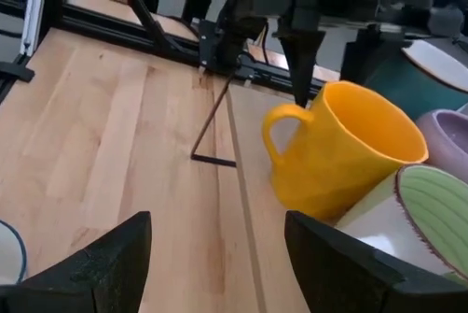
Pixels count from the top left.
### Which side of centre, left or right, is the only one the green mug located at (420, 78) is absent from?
Left.

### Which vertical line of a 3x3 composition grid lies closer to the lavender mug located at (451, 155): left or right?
Right.

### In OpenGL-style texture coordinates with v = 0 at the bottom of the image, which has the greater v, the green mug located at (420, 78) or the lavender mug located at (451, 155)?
The green mug.

